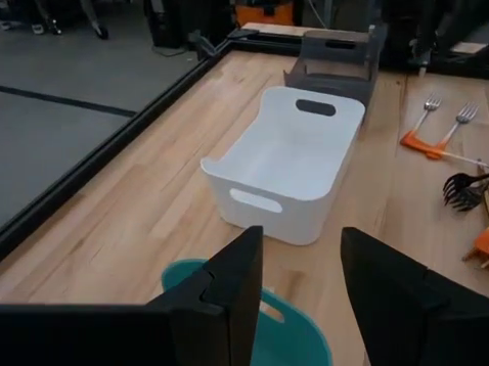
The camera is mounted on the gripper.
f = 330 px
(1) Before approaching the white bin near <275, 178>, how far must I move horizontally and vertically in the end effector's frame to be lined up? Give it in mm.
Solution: Left 12 mm; down 83 mm
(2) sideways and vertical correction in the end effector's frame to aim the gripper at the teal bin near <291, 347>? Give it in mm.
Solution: Right 1 mm; down 143 mm
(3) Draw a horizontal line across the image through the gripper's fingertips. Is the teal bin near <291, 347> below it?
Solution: Yes
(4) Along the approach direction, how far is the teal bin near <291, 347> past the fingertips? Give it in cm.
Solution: 9.7 cm
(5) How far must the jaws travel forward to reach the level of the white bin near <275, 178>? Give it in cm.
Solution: 32.1 cm
